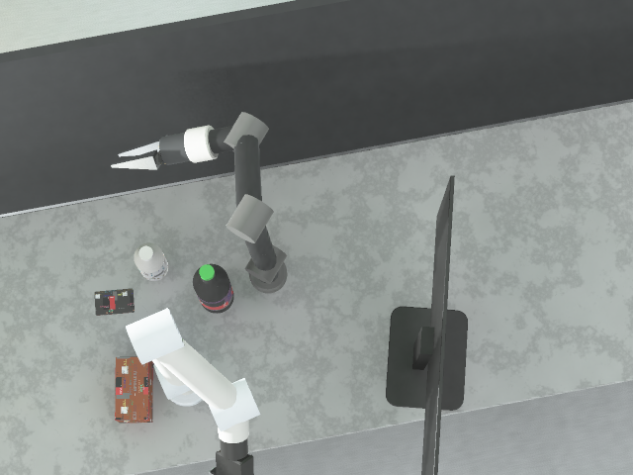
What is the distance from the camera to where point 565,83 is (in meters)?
3.841

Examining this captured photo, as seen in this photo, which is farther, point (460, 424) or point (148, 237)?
point (460, 424)

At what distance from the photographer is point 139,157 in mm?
2987

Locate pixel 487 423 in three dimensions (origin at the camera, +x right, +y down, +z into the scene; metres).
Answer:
(0.445, 0.483, 3.940)

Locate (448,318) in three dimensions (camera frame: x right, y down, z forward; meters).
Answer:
(0.290, 0.177, 3.315)

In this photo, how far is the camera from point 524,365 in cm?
330.3

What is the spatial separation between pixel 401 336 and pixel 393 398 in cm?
13.5

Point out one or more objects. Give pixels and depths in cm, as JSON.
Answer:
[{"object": "monitor", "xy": [430, 347], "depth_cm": 303.0}, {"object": "card", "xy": [114, 302], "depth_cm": 333.4}]

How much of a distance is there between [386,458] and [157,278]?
0.935 metres

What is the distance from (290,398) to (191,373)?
510 mm

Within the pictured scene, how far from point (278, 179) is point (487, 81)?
2.091ft

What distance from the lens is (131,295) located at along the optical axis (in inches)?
131.38

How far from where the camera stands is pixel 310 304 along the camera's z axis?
10.933 ft

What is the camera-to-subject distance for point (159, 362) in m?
2.869

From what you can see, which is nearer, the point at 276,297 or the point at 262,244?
the point at 262,244

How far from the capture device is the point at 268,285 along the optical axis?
10.845ft

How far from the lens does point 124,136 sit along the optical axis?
356.7cm

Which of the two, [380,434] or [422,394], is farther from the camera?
[380,434]
